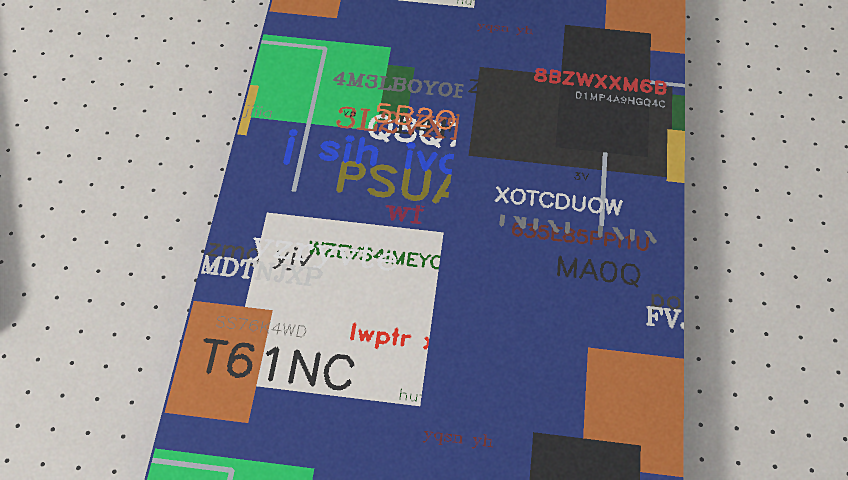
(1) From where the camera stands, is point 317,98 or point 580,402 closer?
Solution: point 580,402
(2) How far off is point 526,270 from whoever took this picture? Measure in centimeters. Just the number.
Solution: 29
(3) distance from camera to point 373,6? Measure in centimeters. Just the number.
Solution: 34
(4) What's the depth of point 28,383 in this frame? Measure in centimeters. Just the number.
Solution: 28
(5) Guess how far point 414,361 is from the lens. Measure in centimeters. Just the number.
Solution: 28
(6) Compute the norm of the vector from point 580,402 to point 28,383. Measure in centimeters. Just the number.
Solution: 15
